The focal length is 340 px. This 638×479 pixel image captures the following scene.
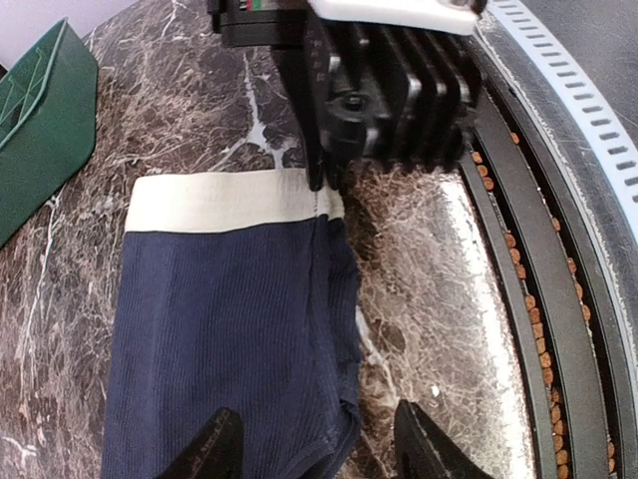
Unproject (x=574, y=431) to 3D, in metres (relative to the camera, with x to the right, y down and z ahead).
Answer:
(0.124, 0.089, 0.109)

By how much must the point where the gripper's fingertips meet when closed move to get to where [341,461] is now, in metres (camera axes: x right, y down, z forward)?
(0.012, 0.047, 0.042)

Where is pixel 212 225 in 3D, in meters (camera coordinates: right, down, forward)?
(-0.056, -0.009, 0.190)

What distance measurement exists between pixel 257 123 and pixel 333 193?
0.083 metres

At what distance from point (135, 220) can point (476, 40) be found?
270 mm

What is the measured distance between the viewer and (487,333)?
5.51 inches

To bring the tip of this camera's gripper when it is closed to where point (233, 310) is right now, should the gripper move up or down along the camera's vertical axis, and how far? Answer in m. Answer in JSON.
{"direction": "up", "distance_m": 0.019}

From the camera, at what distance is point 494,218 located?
0.158 meters

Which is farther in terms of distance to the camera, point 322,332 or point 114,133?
point 114,133

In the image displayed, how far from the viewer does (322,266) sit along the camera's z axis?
164 millimetres

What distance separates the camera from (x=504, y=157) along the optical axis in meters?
0.167

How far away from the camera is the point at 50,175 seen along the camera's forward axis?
250mm

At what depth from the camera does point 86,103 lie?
279mm

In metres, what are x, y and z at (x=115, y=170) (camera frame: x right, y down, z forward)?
(-0.164, -0.060, 0.251)

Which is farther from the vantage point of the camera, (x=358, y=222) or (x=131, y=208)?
(x=131, y=208)

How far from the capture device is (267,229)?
18.2 cm

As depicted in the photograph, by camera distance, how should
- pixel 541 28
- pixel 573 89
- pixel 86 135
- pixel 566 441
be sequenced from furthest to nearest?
pixel 86 135 → pixel 541 28 → pixel 573 89 → pixel 566 441

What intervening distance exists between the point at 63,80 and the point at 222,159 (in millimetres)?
200

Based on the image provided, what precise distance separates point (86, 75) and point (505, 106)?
40.5 centimetres

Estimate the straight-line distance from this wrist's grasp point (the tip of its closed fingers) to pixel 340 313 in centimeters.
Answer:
6.7

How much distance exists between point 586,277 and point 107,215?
1.042ft

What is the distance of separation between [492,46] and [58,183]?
387 millimetres

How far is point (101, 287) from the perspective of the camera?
21.1 centimetres

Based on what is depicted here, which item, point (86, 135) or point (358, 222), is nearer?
point (358, 222)

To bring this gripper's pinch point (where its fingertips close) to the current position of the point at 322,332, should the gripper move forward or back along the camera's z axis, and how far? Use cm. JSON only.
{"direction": "forward", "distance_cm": 5.8}

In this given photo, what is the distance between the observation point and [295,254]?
0.172 m

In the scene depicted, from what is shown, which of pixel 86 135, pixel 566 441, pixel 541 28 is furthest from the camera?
pixel 86 135
